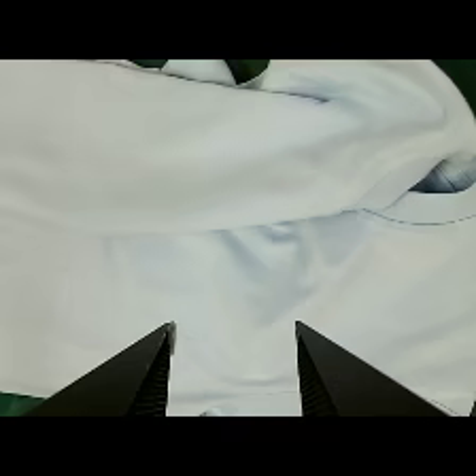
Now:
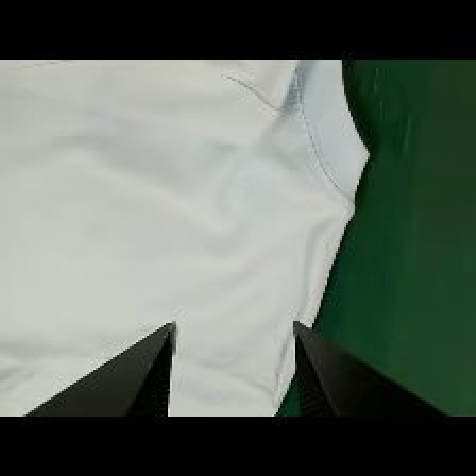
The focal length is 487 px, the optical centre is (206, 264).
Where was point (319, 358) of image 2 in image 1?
on the gripper
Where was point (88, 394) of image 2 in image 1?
on the gripper
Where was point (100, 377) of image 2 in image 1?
on the gripper
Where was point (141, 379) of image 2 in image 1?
on the gripper
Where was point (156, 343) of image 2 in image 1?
on the gripper
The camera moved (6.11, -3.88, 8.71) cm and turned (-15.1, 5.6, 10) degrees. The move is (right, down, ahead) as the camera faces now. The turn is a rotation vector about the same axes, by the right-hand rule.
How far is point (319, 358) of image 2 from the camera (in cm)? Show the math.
Same point in image 1: it moves with the camera, so can't triangulate
Depth by eye ~ 13.7 cm
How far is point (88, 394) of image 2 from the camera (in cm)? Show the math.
Same point in image 1: it moves with the camera, so can't triangulate
Depth by eye ~ 11.3 cm
